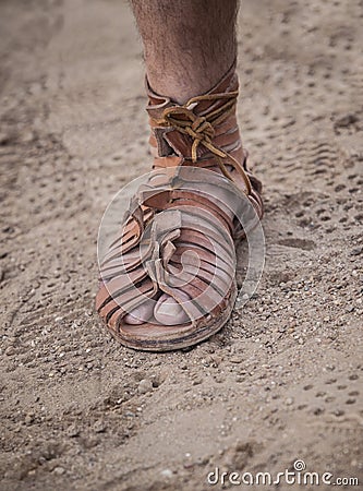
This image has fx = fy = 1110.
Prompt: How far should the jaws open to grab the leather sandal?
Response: 9.1 cm

